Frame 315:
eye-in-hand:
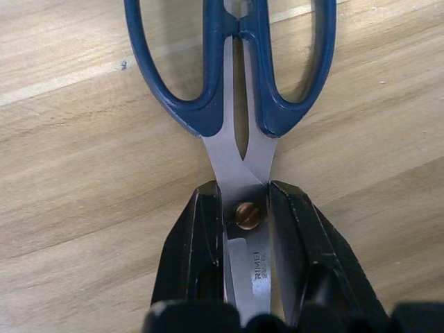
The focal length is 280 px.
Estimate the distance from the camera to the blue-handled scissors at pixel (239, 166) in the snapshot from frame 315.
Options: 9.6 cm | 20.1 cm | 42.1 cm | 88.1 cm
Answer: 9.6 cm
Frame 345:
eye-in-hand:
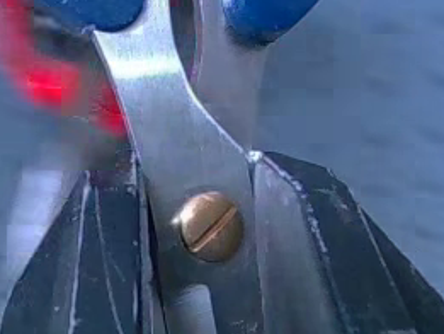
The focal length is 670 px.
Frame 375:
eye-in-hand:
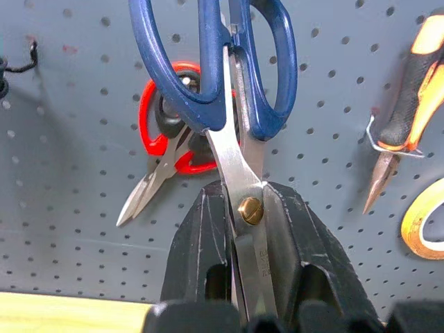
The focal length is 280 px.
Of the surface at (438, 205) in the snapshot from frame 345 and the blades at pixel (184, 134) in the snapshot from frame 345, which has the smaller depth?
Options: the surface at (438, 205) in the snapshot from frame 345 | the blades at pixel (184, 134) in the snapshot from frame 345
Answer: the blades at pixel (184, 134) in the snapshot from frame 345
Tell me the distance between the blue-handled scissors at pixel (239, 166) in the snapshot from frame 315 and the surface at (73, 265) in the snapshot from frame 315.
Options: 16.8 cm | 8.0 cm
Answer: 8.0 cm
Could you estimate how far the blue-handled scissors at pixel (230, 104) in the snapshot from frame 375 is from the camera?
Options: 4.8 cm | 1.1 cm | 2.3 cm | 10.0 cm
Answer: 10.0 cm
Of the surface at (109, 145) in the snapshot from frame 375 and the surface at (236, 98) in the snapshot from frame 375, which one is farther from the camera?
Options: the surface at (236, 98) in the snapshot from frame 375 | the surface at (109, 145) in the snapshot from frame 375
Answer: the surface at (109, 145) in the snapshot from frame 375
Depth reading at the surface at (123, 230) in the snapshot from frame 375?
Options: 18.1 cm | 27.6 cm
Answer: 27.6 cm
